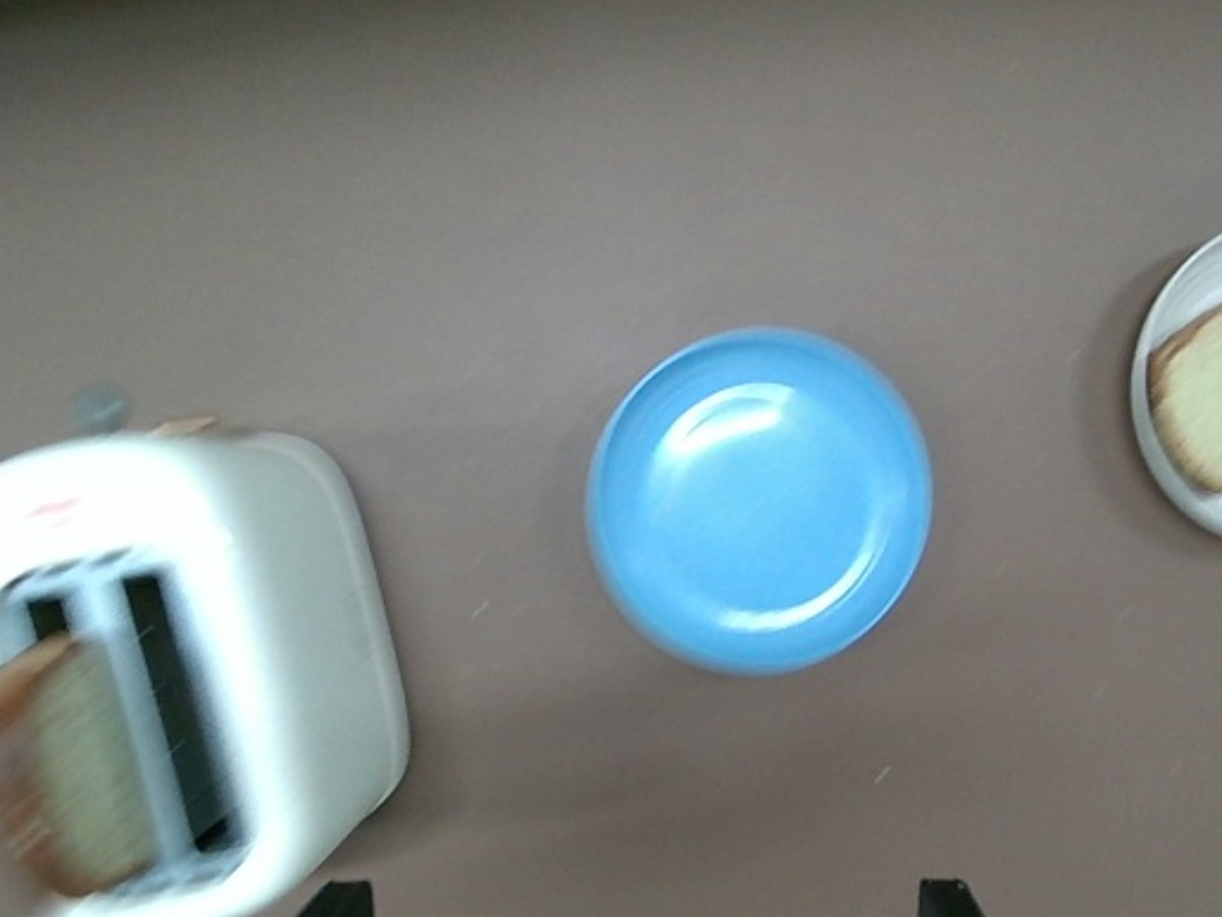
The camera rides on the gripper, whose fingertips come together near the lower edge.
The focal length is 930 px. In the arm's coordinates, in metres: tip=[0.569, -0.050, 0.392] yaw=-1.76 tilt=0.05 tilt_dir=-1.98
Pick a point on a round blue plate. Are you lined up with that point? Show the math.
Round blue plate: at (761, 487)
Where the gripper would land: (661, 592)
Offset right in the picture ≈ 0.062 m
Offset up in the picture ≈ 0.061 m
Picture right, in the arm's axes = (cos(yaw), sin(yaw)) = (cos(-1.76), sin(-1.76)) = (-0.188, -0.982)
Picture up, in the arm's axes = (-sin(yaw), cos(yaw)) = (0.982, -0.188)
Move = offset right × picture right + offset up × picture up = 0.062 × (-0.188, -0.982) + 0.061 × (0.982, -0.188) = (0.048, -0.072) m
Goal = tip + move = (0.569, -0.050) + (0.048, -0.072) = (0.617, -0.122) m
Distance to move = √(0.048² + (-0.072)²) = 0.087 m
Lined up (within 0.02 m)? 0.087 ≥ 0.02, so no
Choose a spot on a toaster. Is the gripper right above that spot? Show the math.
Toaster: at (206, 558)
Where the gripper would land: (661, 592)
Offset right in the picture ≈ -0.193 m
Offset up in the picture ≈ 0.040 m
Picture right, in the arm's axes = (cos(yaw), sin(yaw)) = (cos(-1.76), sin(-1.76)) = (-0.188, -0.982)
Picture up, in the arm's axes = (-sin(yaw), cos(yaw)) = (0.982, -0.188)
Move = offset right × picture right + offset up × picture up = -0.193 × (-0.188, -0.982) + 0.040 × (0.982, -0.188) = (0.076, 0.182) m
Goal = tip + move = (0.569, -0.050) + (0.076, 0.182) = (0.645, 0.132) m
Distance to move = √(0.076² + 0.182²) = 0.197 m
Lined up (within 0.02 m)? 0.197 ≥ 0.02, so no
